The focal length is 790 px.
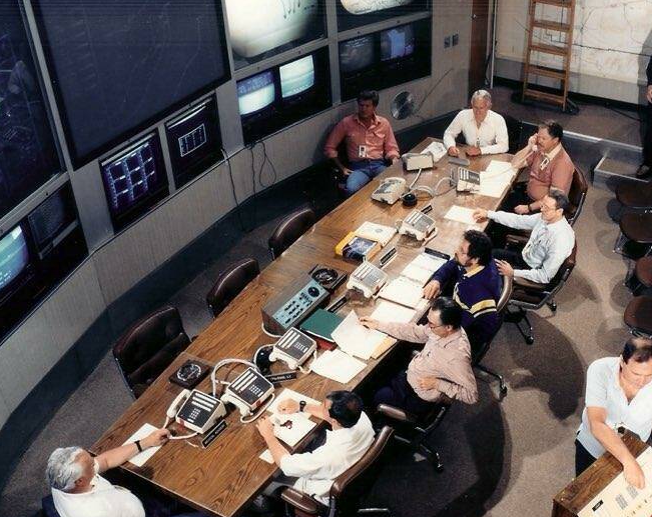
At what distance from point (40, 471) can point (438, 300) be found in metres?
2.76

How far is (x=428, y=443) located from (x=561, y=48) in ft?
17.1

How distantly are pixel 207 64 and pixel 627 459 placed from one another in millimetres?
4238

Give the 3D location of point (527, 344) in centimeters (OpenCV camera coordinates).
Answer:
(150, 64, 584)

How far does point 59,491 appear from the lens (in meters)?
3.77

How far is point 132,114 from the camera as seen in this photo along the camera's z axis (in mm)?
5717

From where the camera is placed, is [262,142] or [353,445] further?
[262,142]

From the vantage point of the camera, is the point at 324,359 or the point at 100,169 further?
the point at 100,169

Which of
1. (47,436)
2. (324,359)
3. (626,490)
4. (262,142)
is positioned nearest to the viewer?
(626,490)

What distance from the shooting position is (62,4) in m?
4.96

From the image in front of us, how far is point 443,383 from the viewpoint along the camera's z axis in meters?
4.43

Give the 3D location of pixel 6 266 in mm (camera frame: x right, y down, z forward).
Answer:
(-1935, 42, 5029)

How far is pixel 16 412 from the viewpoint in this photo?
5256 millimetres

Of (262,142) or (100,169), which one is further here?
(262,142)

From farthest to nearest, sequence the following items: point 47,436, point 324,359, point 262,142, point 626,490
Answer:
point 262,142, point 47,436, point 324,359, point 626,490

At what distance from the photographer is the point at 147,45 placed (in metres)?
5.62

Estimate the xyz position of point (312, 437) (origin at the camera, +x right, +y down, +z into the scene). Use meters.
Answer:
(-0.06, 0.94, 4.24)

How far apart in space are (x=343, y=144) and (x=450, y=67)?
171cm

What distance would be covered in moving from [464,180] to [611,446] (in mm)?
2734

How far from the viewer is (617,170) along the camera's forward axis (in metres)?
7.70

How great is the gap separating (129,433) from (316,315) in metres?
1.25

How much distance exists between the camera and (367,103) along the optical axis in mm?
6757

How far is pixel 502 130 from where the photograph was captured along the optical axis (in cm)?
661
